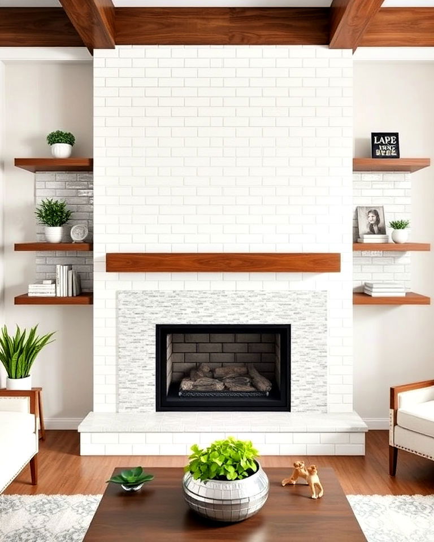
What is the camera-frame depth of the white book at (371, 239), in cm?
438.3
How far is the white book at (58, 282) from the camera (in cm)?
432.0
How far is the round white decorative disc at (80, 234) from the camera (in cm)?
437.9
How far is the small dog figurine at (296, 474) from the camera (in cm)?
253.7
